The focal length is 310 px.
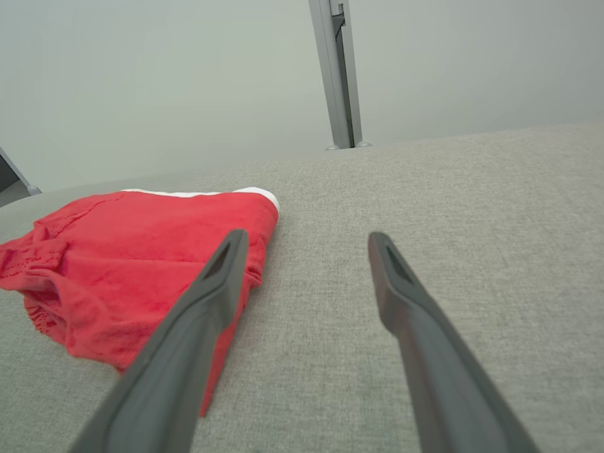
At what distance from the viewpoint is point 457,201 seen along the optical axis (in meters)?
0.241

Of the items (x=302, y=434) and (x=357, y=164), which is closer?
(x=302, y=434)

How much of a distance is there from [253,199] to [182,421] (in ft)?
0.635

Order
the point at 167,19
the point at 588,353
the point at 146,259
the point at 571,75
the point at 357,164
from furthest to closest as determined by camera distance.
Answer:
the point at 167,19 → the point at 571,75 → the point at 357,164 → the point at 146,259 → the point at 588,353

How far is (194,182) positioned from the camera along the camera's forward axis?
1.269ft

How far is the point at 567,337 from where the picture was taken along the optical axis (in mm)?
143

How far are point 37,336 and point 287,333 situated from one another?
0.191 metres

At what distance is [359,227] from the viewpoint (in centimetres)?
23.9

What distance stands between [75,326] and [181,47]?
64.5 centimetres

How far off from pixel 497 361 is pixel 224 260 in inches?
5.43

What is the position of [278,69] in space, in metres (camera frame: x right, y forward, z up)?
(-0.047, 0.612, 0.314)

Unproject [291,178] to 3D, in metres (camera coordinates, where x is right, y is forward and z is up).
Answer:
(-0.011, 0.333, 0.052)

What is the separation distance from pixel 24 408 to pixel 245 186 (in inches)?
9.63

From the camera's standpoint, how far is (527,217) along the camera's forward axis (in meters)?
0.211

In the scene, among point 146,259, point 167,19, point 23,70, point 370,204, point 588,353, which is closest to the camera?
point 588,353

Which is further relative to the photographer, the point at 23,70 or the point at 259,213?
the point at 23,70

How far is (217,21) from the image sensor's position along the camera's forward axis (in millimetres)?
583

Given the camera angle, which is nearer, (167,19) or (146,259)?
(146,259)

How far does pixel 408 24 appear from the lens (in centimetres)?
52.0

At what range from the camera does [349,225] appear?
0.245 meters

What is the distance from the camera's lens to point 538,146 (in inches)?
11.44

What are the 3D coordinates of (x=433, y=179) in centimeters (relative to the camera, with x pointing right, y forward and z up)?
(11.9, 27.6, 4.3)

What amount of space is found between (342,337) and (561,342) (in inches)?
4.21
